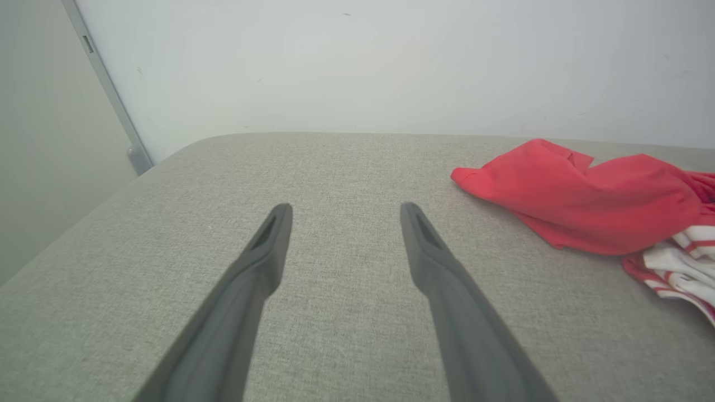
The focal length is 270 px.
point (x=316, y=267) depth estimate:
22.0 centimetres.
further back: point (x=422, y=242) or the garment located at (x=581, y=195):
The garment located at (x=581, y=195).
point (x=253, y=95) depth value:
64.5 centimetres.
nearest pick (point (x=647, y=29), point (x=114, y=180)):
Point (x=647, y=29).
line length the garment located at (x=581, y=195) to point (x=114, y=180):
95.9 centimetres.
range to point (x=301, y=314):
19.1 centimetres.
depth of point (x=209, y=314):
6.2 centimetres.
